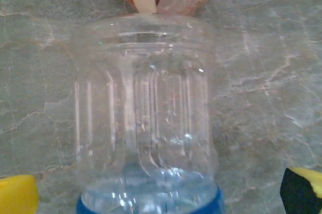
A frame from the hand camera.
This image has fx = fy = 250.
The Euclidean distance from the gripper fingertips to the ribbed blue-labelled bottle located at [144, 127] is 5 cm.
